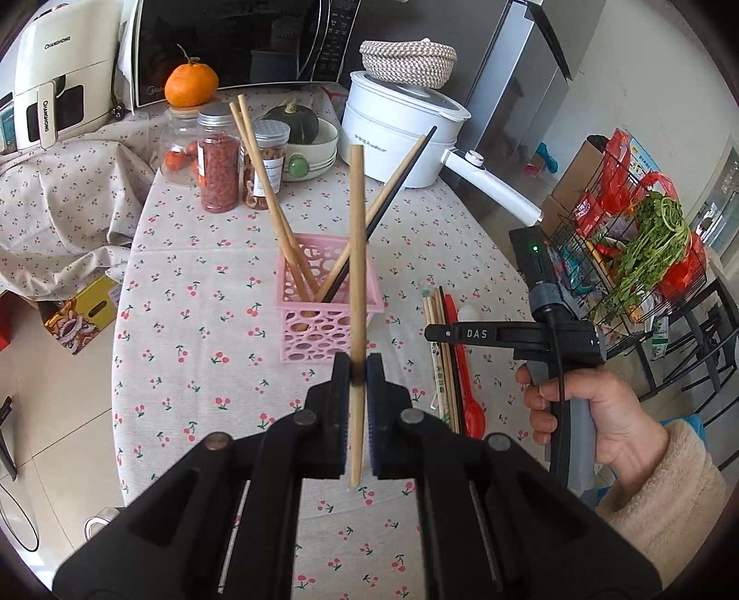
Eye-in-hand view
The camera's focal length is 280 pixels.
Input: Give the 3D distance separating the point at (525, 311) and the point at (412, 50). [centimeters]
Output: 45.8 centimetres
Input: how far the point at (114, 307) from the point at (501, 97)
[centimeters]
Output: 99.0 centimetres
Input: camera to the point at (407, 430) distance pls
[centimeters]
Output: 7.2 centimetres
